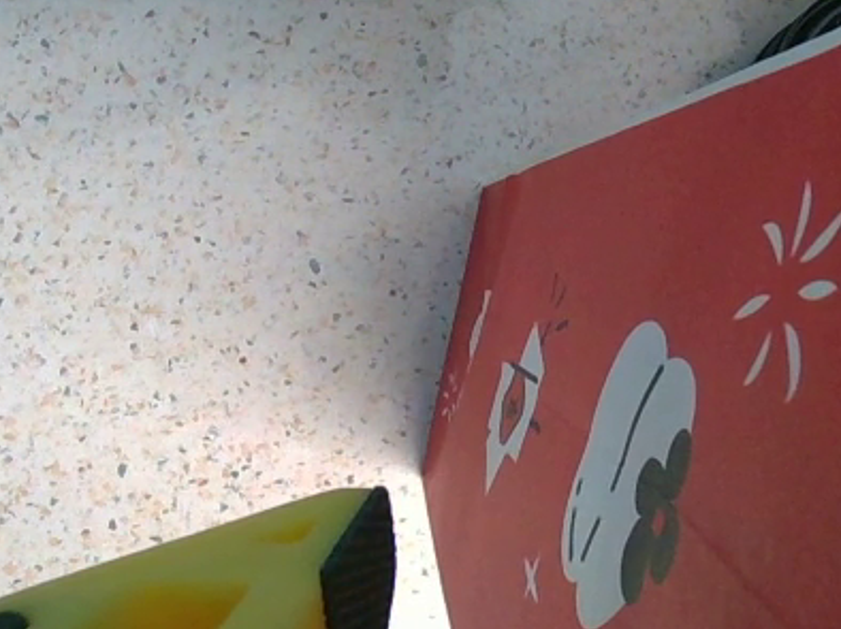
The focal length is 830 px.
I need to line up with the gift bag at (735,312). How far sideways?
18 millimetres to the right
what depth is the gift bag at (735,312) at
83 millimetres
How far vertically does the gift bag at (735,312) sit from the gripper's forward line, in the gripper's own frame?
27 millimetres up
